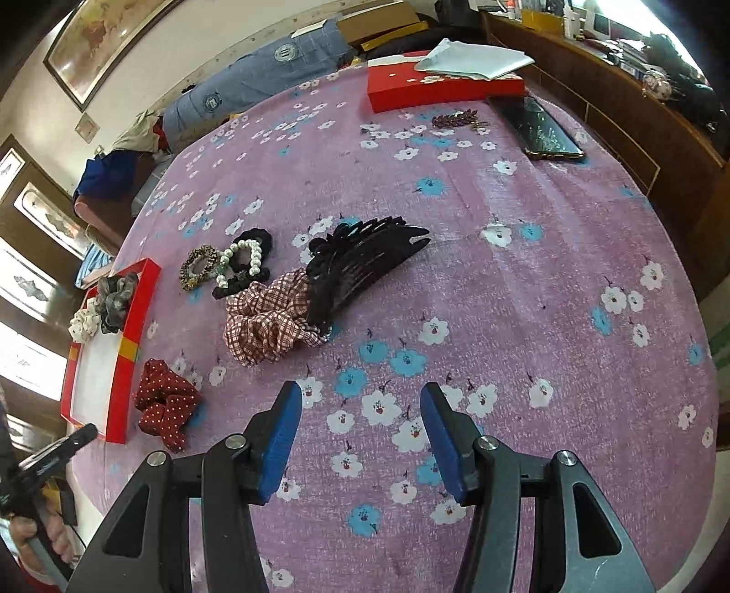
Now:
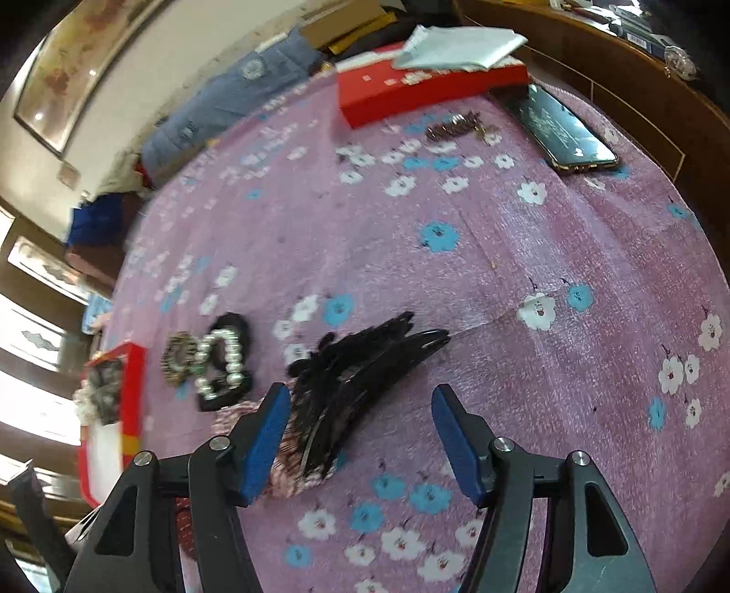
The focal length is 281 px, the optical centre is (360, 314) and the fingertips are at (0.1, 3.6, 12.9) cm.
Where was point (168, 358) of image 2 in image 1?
[186, 268]
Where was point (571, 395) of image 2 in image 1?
[523, 293]
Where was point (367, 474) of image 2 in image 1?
[356, 340]
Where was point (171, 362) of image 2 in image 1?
[189, 271]
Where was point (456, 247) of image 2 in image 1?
[441, 193]
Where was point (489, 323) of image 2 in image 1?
[460, 239]
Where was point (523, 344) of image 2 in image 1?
[484, 252]
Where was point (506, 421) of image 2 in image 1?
[470, 303]
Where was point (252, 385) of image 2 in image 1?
[269, 277]
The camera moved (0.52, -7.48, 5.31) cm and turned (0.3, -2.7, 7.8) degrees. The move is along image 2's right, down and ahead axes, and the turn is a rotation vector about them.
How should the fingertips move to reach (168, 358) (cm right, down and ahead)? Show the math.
Match in image 1: (186, 268)
Lens distortion: too large to triangulate
Depth ≈ 25.4 cm
Right of the camera ≈ -21.2 cm
Down from the camera ≈ 4.8 cm
From the fingertips = (right, down, depth) - fingertips = (-21.2, 4.8, 25.4) - (0.1, 3.6, 12.9) = (-21.3, 1.2, 12.5) cm
Between the fingers? no
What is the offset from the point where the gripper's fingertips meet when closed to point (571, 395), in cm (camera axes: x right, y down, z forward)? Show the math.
Match in image 1: (523, 293)
Lens distortion: too large to triangulate
Depth ≈ 11.6 cm
Right of the camera ≈ 11.5 cm
Down from the camera ≈ 4.4 cm
From the fingertips = (right, down, depth) - fingertips = (11.5, 4.4, 11.6) - (0.1, 3.6, 12.9) = (11.4, 0.8, -1.3) cm
Between the fingers? no
